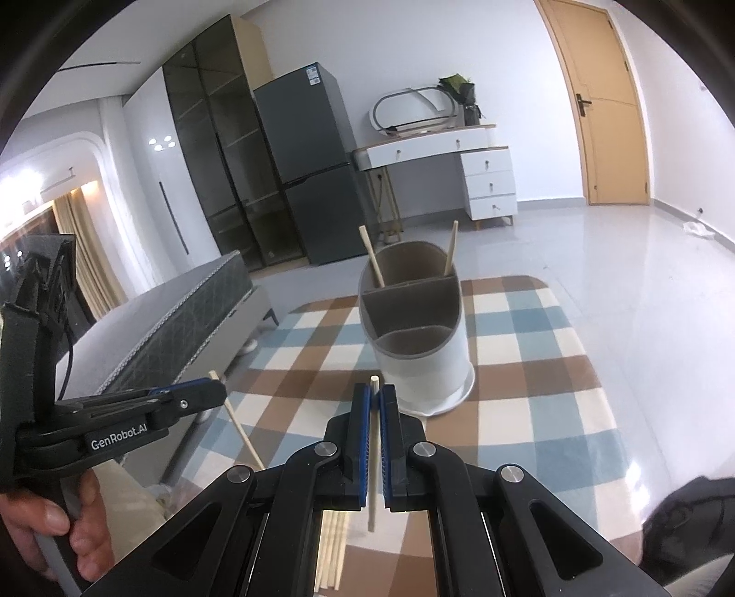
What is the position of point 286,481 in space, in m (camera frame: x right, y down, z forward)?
(-0.022, 0.040, 0.060)

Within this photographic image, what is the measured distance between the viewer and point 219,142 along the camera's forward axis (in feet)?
5.201

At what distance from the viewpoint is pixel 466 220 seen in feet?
6.739

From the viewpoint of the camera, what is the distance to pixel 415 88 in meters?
1.583

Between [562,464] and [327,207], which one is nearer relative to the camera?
[562,464]

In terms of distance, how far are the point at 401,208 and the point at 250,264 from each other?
1340 mm

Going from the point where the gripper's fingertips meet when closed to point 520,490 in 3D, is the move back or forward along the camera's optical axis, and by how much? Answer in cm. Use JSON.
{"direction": "back", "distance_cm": 7.7}

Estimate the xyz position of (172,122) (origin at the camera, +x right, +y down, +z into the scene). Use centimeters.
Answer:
(-168.2, -163.6, 146.1)

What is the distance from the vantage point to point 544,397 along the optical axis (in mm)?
291

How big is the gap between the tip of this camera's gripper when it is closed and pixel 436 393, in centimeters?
18.8

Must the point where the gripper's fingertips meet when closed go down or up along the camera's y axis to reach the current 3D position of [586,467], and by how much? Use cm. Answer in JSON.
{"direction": "down", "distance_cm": 11.4}

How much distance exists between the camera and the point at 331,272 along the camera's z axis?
1.839 meters

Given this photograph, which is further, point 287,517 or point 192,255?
point 192,255

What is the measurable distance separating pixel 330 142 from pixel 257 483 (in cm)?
184.5

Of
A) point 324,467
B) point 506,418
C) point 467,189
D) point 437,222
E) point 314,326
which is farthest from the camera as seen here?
point 437,222

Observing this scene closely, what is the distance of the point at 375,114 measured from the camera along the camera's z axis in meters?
1.739

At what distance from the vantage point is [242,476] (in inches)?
2.38

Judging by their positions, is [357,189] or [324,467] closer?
[324,467]

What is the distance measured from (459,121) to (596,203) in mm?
1460

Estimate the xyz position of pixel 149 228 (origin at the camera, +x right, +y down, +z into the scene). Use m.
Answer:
(-2.133, -0.859, 1.953)

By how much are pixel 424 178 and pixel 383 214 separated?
1.484ft

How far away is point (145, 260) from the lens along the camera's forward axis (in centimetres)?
196.6

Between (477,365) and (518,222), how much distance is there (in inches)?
72.30

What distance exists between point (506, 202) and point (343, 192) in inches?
42.42

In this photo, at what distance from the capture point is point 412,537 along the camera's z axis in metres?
0.206

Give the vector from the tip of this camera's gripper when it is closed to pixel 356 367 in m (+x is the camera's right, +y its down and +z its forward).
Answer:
(-0.030, 0.039, 0.310)

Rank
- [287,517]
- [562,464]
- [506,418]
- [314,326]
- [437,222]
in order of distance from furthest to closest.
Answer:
1. [437,222]
2. [314,326]
3. [506,418]
4. [562,464]
5. [287,517]
